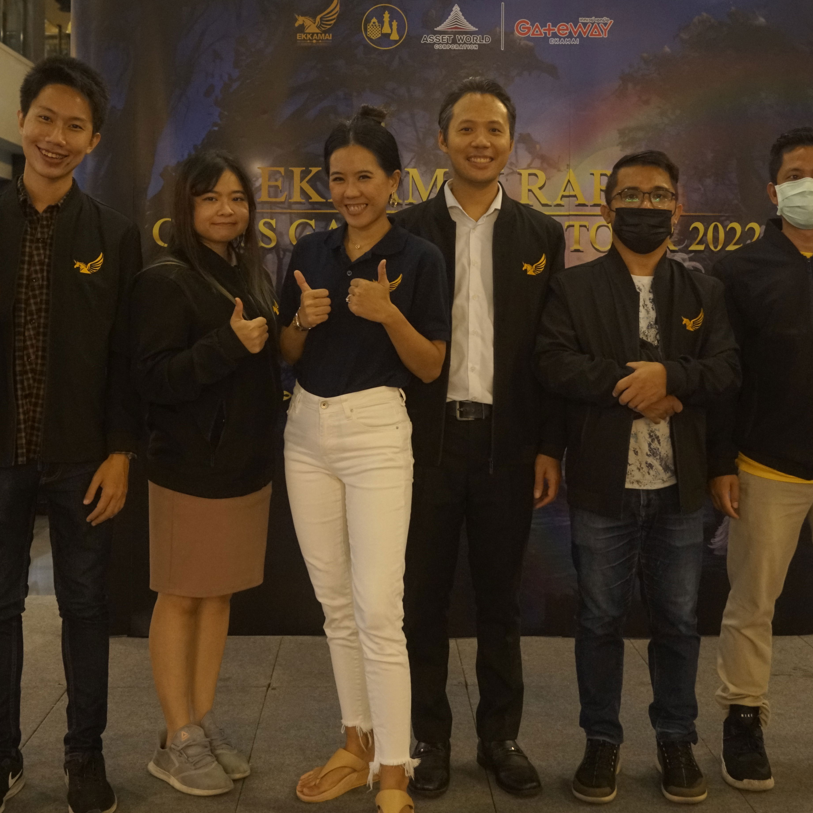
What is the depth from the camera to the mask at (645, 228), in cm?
292.6
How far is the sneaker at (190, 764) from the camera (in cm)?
294.5
